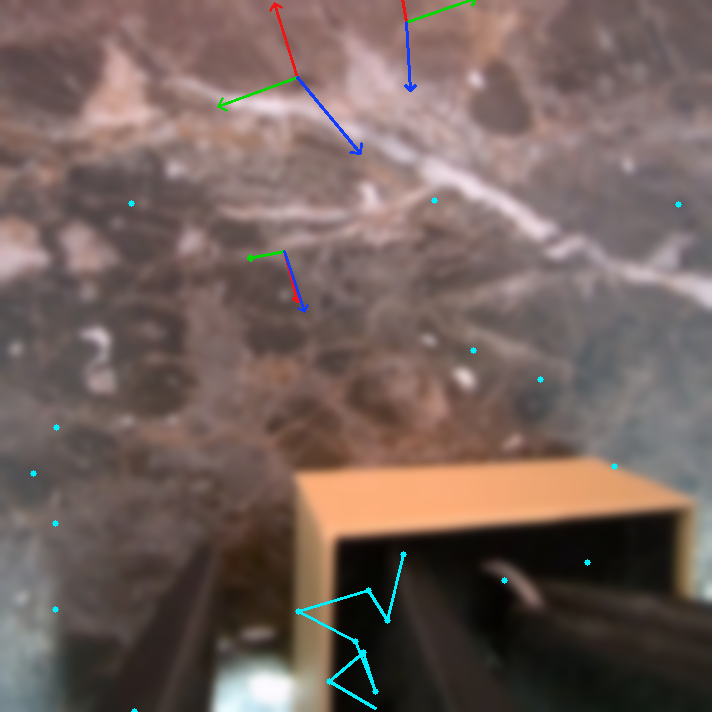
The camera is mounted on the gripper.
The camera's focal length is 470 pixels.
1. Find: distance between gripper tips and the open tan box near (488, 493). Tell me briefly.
Looks like 4.1 cm.
